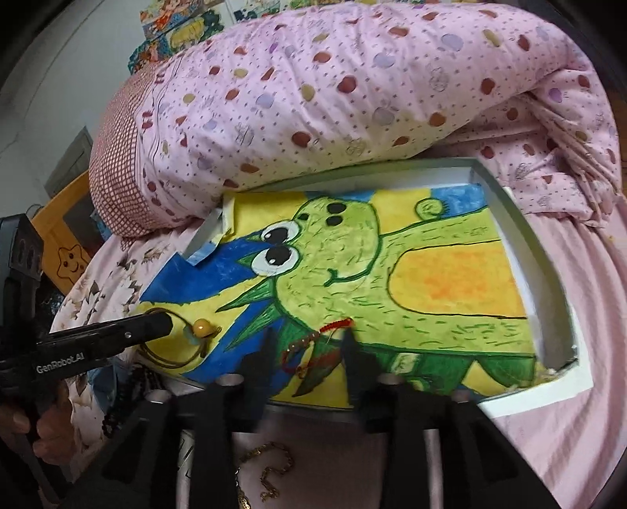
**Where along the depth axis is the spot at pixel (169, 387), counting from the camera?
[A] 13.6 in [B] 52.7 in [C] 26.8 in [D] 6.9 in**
D

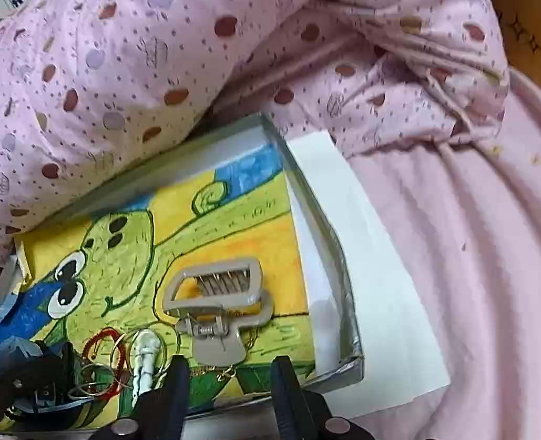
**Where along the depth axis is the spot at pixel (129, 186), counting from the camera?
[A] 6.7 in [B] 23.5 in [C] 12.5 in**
C

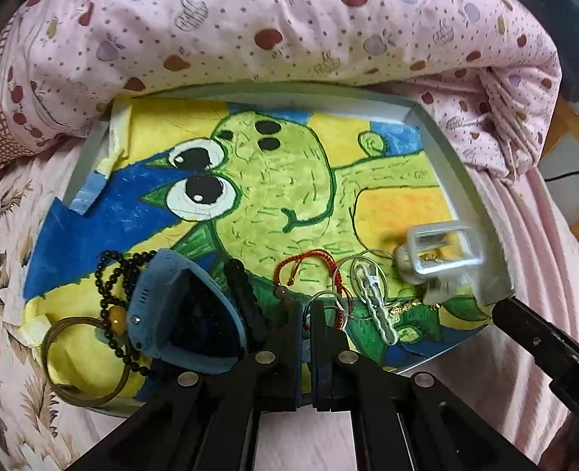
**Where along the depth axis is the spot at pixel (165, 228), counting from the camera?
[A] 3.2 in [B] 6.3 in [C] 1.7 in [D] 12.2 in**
B

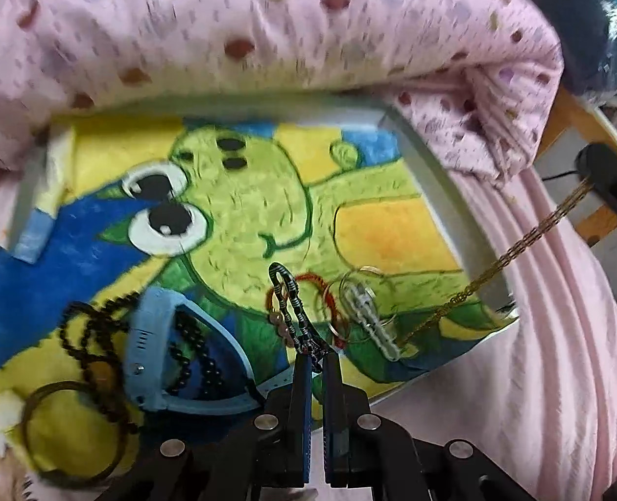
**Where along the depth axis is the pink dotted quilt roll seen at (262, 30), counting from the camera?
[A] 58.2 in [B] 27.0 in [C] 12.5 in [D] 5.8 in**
D

